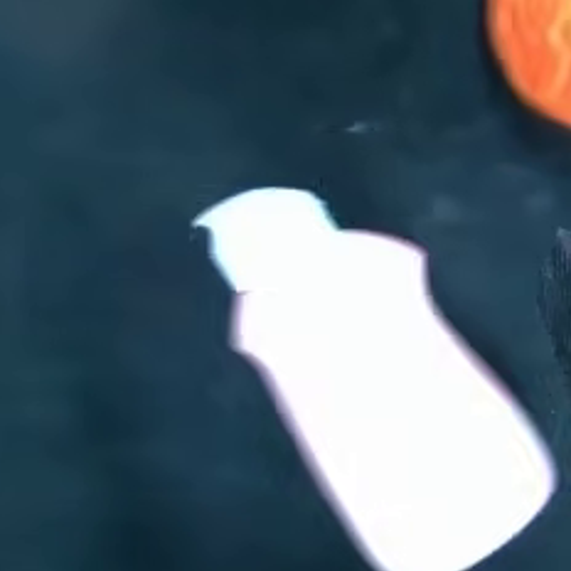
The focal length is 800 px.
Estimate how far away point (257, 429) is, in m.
0.227
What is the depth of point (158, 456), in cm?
22.4
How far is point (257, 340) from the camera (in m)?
0.198
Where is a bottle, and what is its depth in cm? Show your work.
Pixel: (429, 463)
Opposite edges: (256, 191), (487, 554)
Span in the image = √((487 − 256)² + (554 − 191)²) = 430 px
Actual span ≈ 11.4 cm
Depth = focal length × actual span ÷ span in the image = 800 × 11.4 ÷ 430 = 21.2 cm
